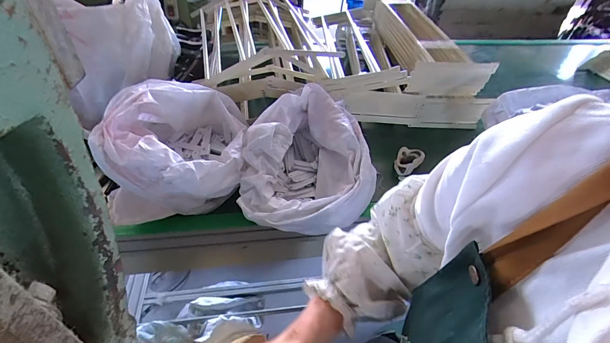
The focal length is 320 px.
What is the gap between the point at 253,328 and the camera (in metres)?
1.241

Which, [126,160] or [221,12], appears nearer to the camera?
[126,160]

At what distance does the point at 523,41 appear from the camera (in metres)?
1.776

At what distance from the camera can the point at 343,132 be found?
0.775 metres

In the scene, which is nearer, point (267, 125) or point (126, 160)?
point (126, 160)

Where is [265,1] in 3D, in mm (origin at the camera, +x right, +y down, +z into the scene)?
(-176, -755, 1416)

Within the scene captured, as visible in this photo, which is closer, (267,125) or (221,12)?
(267,125)

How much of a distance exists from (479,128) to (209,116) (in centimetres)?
85.6

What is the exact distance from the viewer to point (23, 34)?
12.3cm

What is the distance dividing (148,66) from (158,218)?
1.787ft

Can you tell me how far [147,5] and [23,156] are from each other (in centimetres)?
102.5

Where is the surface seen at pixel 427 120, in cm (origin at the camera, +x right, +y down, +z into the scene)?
(39.8, -16.5, 103.5)

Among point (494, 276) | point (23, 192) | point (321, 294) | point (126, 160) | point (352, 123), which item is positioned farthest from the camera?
point (352, 123)

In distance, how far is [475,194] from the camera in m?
0.213

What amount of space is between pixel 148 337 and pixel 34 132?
1.252 metres

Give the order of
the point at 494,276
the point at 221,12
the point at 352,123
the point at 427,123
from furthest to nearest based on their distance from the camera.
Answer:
1. the point at 221,12
2. the point at 427,123
3. the point at 352,123
4. the point at 494,276

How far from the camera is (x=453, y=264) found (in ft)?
0.760

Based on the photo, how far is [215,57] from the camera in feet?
3.508

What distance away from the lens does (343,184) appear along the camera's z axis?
73.6 cm

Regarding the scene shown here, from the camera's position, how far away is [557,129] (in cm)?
18.8

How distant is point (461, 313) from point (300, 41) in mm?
1600

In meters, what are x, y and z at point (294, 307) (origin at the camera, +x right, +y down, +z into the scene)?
(-0.040, 0.546, 1.280)

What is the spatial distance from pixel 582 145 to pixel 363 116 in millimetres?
862
